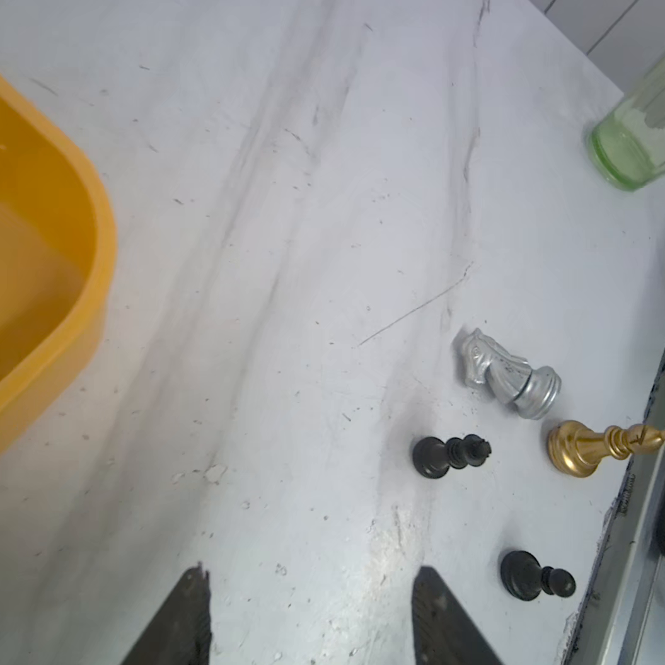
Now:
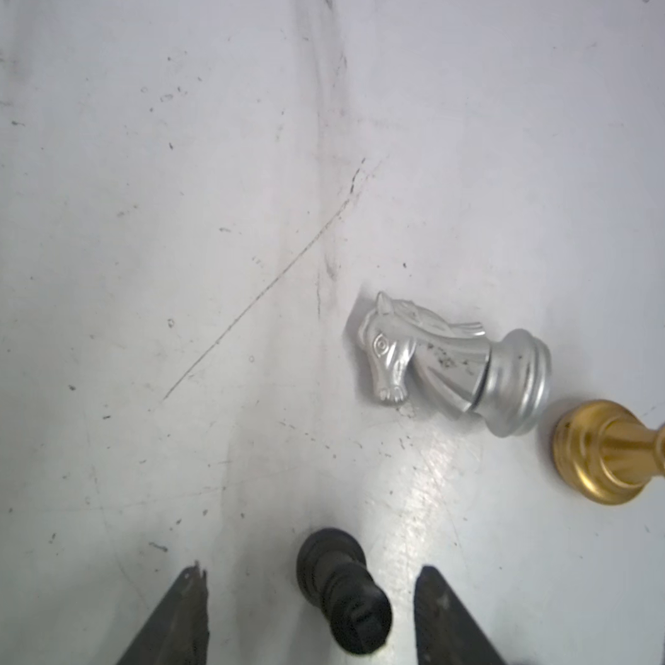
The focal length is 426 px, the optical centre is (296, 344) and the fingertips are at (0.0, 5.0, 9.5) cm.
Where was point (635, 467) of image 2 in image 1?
[594, 451]
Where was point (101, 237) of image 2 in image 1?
[342, 254]
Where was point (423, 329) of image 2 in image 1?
[497, 352]
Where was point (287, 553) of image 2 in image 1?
[408, 445]
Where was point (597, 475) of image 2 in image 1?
[573, 456]
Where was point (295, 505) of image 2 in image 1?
[416, 422]
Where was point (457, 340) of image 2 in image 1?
[514, 363]
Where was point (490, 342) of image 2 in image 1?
[531, 369]
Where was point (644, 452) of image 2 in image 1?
[599, 443]
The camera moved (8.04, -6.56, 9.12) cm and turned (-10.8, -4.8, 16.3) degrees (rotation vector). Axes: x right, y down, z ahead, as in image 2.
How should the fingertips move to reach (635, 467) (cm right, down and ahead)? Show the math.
Match in image 1: (594, 451)
Lens distortion: small
Without the rotation = (594, 451) rotated by (10.8, 4.8, -16.3) degrees = (655, 277)
Shift in y = 277 − 467 = -190 px
Pixels from centre = 277 − 344 = -67 px
Depth = (focal length × move down − pixels from centre × move ahead) / shift = (426 × (-6.56) − (-67) × 9.12) / (-190) = (-2794.56 − (-611.04)) / (-190) = -2183.52 / (-190) = 11.5 cm
Right of the camera ≈ 9.2 cm
Down from the camera ≈ 3.1 cm
Offset = (right, down, depth) − fingertips = (9.2, 3.1, 11.5) − (0.0, 5.0, 9.5) = (9.2, -1.9, 2.0) cm
Between the fingers? no
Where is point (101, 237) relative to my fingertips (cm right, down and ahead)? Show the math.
Match in image 1: (342, 254)
Lens distortion: small
Without the rotation = (342, 254) rotated by (10.8, 4.8, -16.3) degrees = (341, 150)
Shift in x = 341 − 101 = 240 px
Pixels from centre = 341 − 296 = 45 px
Depth = (focal length × move right − pixels from centre × move ahead) / shift = (426 × 8.04 − 45 × 9.12) / 240 = (3425.04 − 410.4) / 240 = 3014.64 / 240 = 12.6 cm
Right of the camera ≈ -5.8 cm
Down from the camera ≈ -3.0 cm
Offset = (right, down, depth) − fingertips = (-5.8, -3.0, 12.6) − (0.0, 5.0, 9.5) = (-5.8, -8.0, 3.1) cm
Between the fingers? no
